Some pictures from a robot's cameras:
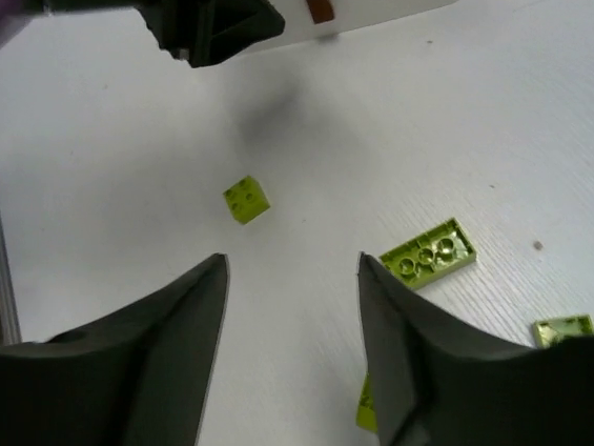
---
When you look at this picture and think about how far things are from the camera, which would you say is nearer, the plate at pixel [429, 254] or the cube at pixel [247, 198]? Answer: The plate
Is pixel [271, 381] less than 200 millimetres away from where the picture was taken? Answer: No
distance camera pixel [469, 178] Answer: 325 millimetres
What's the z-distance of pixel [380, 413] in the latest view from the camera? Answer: 111 millimetres
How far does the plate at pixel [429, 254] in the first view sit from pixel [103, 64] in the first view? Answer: 501 millimetres
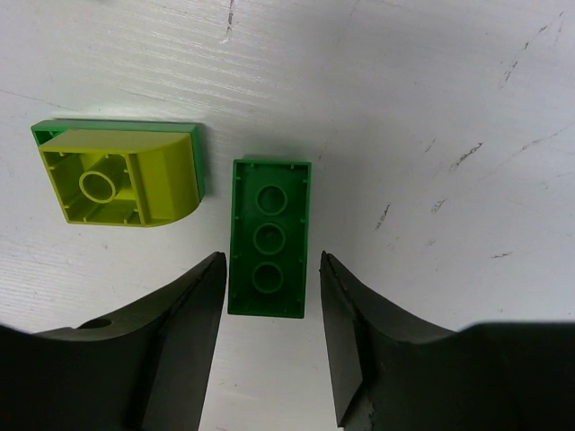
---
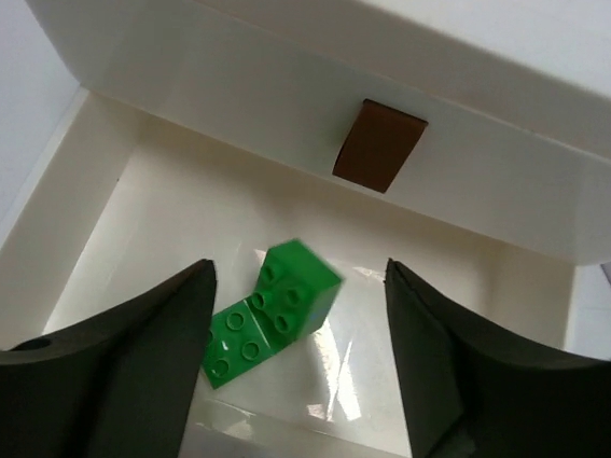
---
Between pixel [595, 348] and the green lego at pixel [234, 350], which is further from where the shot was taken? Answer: Pixel [595, 348]
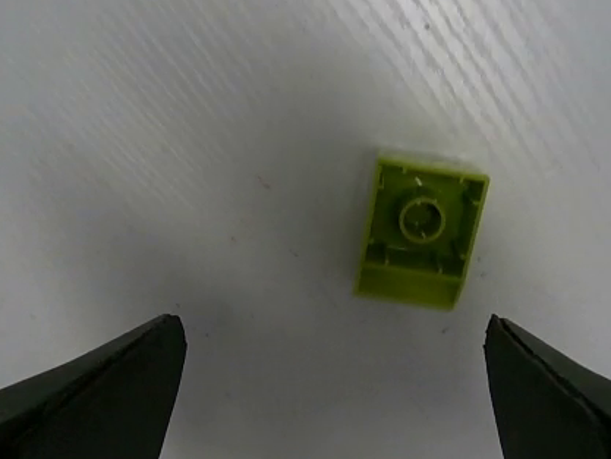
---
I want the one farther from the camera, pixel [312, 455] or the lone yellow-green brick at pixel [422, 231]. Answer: Pixel [312, 455]
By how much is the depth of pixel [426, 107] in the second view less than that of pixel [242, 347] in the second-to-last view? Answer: 70 millimetres
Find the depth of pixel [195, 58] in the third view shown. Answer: 131 millimetres
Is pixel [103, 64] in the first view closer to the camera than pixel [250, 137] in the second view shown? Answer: No
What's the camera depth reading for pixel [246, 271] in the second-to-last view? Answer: 233 millimetres
